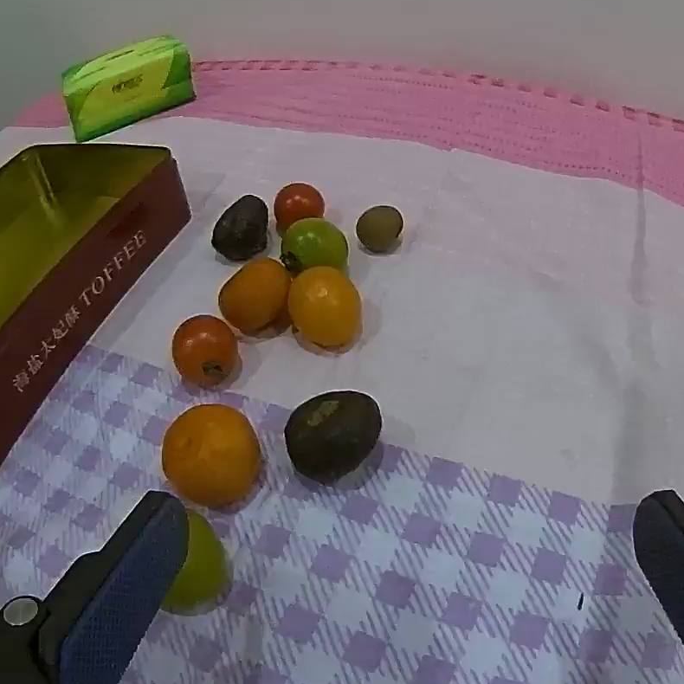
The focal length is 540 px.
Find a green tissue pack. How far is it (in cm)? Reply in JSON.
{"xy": [113, 89], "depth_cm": 40.9}
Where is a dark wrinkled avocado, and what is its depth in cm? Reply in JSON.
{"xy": [335, 429], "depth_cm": 19.2}
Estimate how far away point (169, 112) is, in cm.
45.8
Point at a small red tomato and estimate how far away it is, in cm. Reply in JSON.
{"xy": [296, 203], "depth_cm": 29.7}
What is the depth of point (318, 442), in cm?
19.2
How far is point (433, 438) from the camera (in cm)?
21.9
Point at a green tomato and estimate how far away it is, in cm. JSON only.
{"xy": [316, 241], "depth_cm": 26.0}
